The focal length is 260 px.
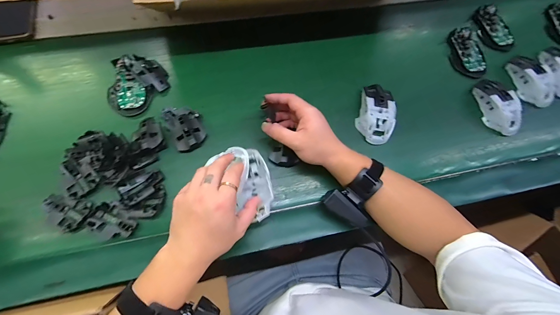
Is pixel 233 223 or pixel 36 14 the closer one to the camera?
pixel 233 223

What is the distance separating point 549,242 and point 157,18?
4.110 ft

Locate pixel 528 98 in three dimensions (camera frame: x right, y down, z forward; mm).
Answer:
(486, -115, 514)

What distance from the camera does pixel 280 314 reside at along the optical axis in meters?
0.380

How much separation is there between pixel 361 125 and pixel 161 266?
1.230ft

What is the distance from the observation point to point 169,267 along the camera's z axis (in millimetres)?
293

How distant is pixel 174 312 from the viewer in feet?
0.929

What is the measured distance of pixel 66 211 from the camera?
39.6 cm

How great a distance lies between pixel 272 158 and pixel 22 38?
20.16 inches

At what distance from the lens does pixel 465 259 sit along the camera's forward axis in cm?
32.8

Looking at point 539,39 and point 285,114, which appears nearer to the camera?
point 285,114

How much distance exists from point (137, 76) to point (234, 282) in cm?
45.6

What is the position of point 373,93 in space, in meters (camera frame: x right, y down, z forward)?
(0.167, -0.115, 0.473)

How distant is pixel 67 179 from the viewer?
1.342ft

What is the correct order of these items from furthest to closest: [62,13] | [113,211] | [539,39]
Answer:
[539,39]
[62,13]
[113,211]

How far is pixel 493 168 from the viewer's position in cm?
47.7

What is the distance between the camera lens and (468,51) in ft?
1.757

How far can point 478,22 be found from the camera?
0.578m

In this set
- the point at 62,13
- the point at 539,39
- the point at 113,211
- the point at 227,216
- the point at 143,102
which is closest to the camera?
the point at 227,216

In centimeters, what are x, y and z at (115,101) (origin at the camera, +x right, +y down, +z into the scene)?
(-28.4, -9.6, 45.3)

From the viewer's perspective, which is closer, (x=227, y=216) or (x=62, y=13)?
(x=227, y=216)

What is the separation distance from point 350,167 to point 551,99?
1.509ft

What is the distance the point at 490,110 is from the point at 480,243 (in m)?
0.279
